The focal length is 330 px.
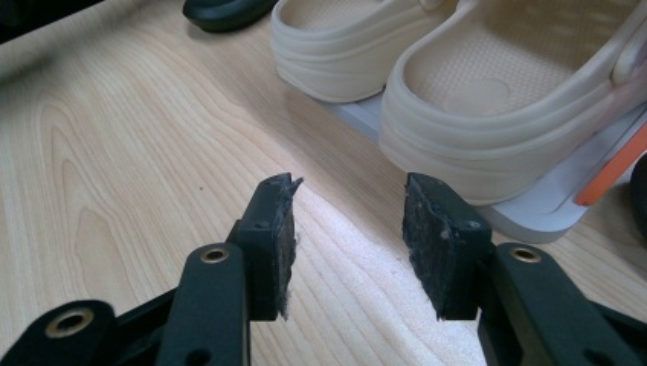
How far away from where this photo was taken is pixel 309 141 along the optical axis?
0.228m

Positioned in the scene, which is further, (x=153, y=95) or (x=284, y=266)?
(x=153, y=95)

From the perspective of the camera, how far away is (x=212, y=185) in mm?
217

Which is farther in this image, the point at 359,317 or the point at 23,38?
the point at 23,38

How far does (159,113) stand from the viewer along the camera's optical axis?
268 mm

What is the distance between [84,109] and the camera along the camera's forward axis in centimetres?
28.6

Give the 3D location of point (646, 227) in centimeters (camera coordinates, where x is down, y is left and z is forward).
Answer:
(2.1, -14.9, 15.2)

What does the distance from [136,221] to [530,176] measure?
223mm

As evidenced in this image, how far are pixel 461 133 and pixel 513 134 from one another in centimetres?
2.0

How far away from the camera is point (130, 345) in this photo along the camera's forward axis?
0.061 m

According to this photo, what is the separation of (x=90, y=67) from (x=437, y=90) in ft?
1.090

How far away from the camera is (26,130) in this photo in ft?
0.920

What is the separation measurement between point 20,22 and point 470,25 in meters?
0.522

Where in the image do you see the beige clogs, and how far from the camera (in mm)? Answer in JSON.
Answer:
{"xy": [490, 99], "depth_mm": 169}

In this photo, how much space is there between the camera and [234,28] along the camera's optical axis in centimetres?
32.5

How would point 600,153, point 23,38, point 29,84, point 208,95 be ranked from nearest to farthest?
point 600,153 < point 208,95 < point 29,84 < point 23,38

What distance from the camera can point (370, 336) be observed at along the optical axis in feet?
0.499

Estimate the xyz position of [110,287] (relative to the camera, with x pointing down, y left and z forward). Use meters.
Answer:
(0.059, 0.119, 0.184)
